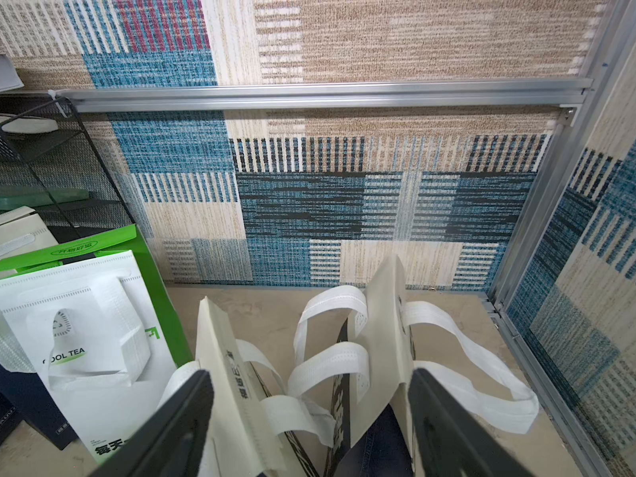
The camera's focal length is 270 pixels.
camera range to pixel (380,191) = 20.8 in.
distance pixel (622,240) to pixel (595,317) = 4.6 in.
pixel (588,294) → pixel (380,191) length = 13.9 in.
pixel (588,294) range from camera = 16.7 in.
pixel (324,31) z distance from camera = 15.4 in.
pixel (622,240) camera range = 14.8 in.
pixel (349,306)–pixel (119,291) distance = 9.7 in.
